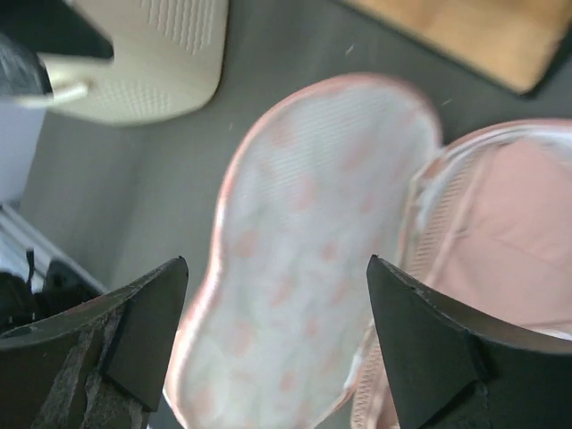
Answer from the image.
Operator: Quick one: depth of the surface at (x=55, y=133)?
Robot: 0.600 m
Operator: Based on this photo, what's the distance between the surface at (x=204, y=239) and the surface at (x=469, y=69)?
Robot: 0.335 m
Operator: How far do you reckon the surface at (x=482, y=182) is from the surface at (x=444, y=247)?
Robot: 0.055 m
Operator: Can you tell me whether the surface at (x=482, y=182) or the surface at (x=469, y=69) is closer to the camera?
Robot: The surface at (x=482, y=182)
Operator: At what distance from the camera does the surface at (x=163, y=215) appear?
Robot: 0.473 m
Operator: Let me know the depth of the surface at (x=551, y=214).
Robot: 0.239 m
Operator: How far back from the lens is the surface at (x=444, y=247)?
Robot: 0.267 m
